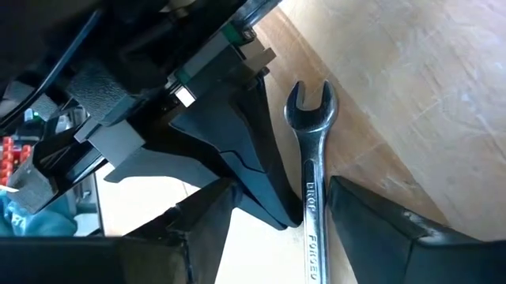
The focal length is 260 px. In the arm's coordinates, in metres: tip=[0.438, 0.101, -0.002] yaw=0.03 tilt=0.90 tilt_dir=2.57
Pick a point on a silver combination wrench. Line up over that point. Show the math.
Silver combination wrench: pixel (312, 181)
Where the gripper would land: (281, 186)
Offset right in the image ≈ 0.009 m
Offset up in the image ≈ 0.002 m
Image right, in the arm's axes = (cos(yaw), sin(yaw)) = (cos(0.03), sin(0.03)) = (1.000, 0.030)
Image up, in the arm's axes = (-sin(yaw), cos(yaw)) = (-0.030, 1.000)
Move = offset right * image right + offset up * image up = 0.009 * (1.000, 0.030) + 0.002 * (-0.030, 1.000) = (0.009, 0.002) m
New position = tip + move = (0.438, 0.101) + (0.009, 0.002) = (0.447, 0.103) m
Length of the move = sqrt(0.009^2 + 0.002^2) = 0.009 m
Lined up already (within 0.02 m)? 0.009 < 0.02, so yes
